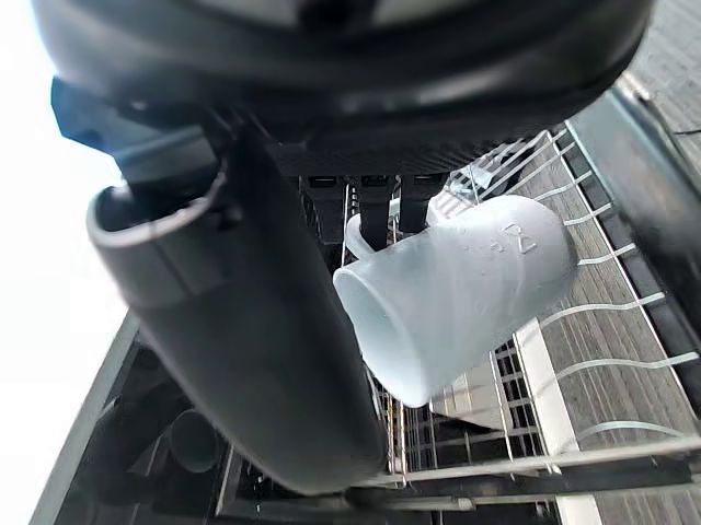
What's the range from the camera to pixel (516, 133)? I need it in centimeters. Spell it out.
Answer: Six centimetres.
What's the depth of pixel (349, 357) in this frame? I need it in centimeters. Spell it out.
Answer: Seven centimetres.
is pixel (405, 240) further away than 7 centimetres from cam
Answer: Yep.
I'm wondering how far pixel (228, 496) is from pixel (314, 404). I need it in centimeters. Spell it out.
Answer: Twenty-nine centimetres.
